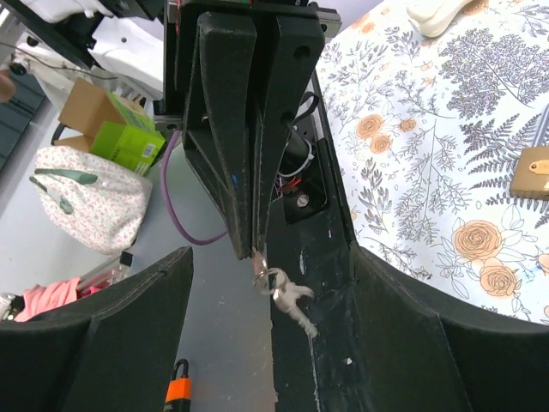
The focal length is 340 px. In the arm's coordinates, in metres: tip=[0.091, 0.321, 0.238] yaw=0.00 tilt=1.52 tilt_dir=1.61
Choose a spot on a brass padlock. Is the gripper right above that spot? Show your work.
Brass padlock: pixel (533, 172)
Spot straight below the gripper: (434, 353)
Error right in the image: about 0.125 m
Error up in the image: about 0.126 m
Image right, in the arm's axes = (cos(yaw), sin(yaw)) = (cos(0.00), sin(0.00)) = (1.000, 0.000)
Image up, in the arm's axes = (-sin(yaw), cos(yaw)) = (0.000, 1.000)
Move = error right * image right + error up * image up = 0.125 * (1.000, 0.000) + 0.126 * (0.000, 1.000) = (0.125, 0.126) m
New position = tip + move = (0.091, 0.321) + (0.125, 0.126) = (0.216, 0.447) m
Length of the move = sqrt(0.125^2 + 0.126^2) = 0.177 m
Lined up (within 0.02 m)? 0.177 >= 0.02, so no
